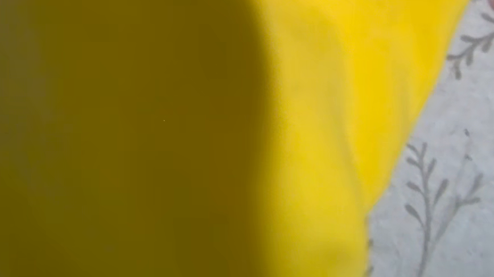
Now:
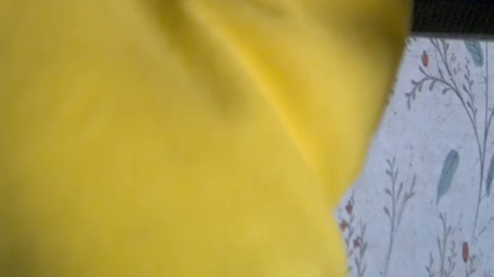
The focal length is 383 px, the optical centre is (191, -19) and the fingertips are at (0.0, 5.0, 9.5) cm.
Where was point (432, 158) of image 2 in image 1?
out of view
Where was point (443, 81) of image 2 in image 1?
out of view
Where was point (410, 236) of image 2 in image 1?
[469, 255]
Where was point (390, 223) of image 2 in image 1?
[422, 229]
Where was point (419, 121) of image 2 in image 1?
[488, 95]
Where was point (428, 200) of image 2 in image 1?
out of view
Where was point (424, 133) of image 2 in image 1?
out of view
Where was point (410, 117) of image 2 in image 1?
[463, 89]
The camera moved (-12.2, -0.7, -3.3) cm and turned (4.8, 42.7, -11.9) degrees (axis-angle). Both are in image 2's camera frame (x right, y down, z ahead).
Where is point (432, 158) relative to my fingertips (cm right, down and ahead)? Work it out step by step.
Same point in image 1: out of view, so can't triangulate
Depth by eye ≈ 17.4 cm
Right of the camera ≈ 11.0 cm
Down from the camera ≈ 7.5 cm
From the fingertips = (right, down, depth) − fingertips = (11.0, 7.5, 17.4) − (0.0, 5.0, 9.5) = (11.0, 2.5, 7.9) cm
If I closed now, would that point be between the fingertips? no
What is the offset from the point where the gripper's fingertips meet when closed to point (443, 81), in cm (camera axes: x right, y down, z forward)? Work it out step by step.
Same point in image 1: out of view, so can't triangulate
Depth by eye ≈ 18.3 cm
Right of the camera ≈ 12.0 cm
Down from the camera ≈ 4.5 cm
From the fingertips = (right, down, depth) − fingertips = (12.0, 4.5, 18.3) − (0.0, 5.0, 9.5) = (12.0, -0.5, 8.8) cm
If I closed now, would that point be between the fingertips? no
